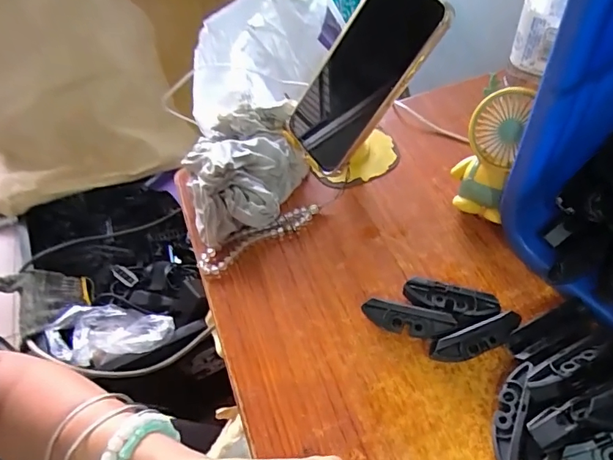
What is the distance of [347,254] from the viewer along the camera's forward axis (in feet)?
1.318

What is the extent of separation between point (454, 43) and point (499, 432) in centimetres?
108.1

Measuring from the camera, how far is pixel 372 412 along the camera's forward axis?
1.052ft

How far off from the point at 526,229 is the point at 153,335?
1.673 feet

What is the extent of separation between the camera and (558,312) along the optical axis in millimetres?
328

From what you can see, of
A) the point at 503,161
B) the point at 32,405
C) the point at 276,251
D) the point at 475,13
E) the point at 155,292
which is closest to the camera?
the point at 32,405

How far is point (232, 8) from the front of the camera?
732 mm

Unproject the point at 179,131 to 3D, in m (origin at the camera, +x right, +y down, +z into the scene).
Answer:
(-0.232, -0.181, 0.886)

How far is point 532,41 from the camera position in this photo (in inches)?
13.94

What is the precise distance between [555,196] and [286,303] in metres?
0.230

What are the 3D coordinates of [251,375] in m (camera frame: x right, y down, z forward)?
(-0.040, 0.108, 0.349)

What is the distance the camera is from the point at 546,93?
0.276 metres

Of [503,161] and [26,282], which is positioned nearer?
[503,161]

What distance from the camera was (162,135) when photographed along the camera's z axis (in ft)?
2.964

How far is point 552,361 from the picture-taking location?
0.295m

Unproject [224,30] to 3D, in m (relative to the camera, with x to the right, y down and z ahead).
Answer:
(-0.125, -0.310, 0.742)

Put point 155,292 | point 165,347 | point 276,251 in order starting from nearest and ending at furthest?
point 276,251, point 165,347, point 155,292

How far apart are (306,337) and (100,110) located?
738 mm

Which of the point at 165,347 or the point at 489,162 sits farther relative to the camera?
the point at 165,347

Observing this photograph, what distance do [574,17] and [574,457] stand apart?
252mm

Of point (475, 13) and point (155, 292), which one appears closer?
point (155, 292)

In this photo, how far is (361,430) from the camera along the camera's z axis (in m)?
0.316

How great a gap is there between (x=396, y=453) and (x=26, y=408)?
9.37 inches
